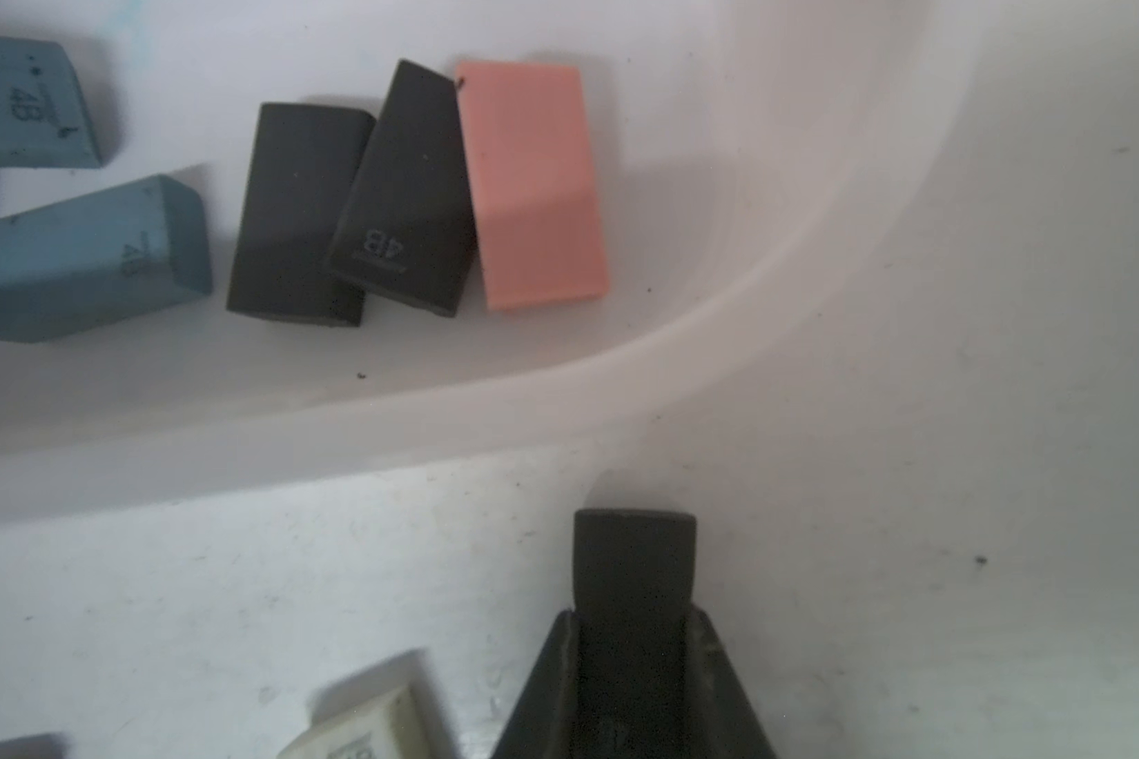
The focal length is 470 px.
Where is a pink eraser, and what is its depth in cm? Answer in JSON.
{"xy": [532, 183], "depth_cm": 9.4}
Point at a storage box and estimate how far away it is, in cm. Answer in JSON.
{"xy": [465, 403], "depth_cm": 10.7}
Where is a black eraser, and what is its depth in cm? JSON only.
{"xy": [636, 556], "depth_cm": 8.9}
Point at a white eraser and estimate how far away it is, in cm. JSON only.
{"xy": [364, 745], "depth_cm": 9.2}
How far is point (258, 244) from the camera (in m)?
0.098
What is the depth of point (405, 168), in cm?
9.6
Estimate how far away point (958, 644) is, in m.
0.097
